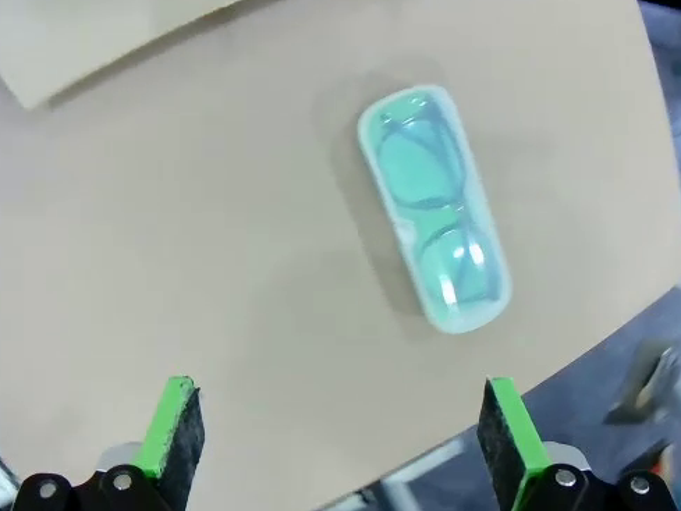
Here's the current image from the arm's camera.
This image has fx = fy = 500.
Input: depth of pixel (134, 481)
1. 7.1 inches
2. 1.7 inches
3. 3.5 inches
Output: 3
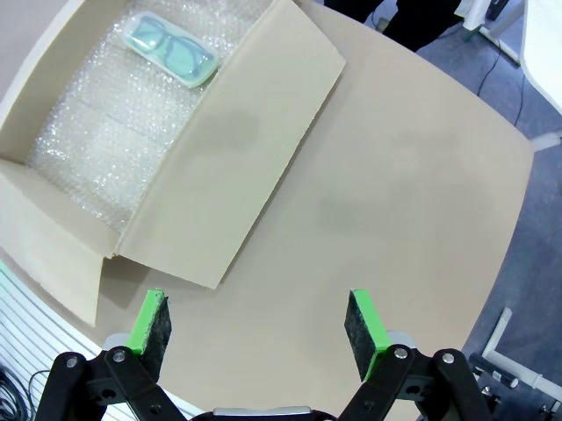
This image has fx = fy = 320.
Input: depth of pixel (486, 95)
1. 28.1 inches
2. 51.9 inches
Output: 2
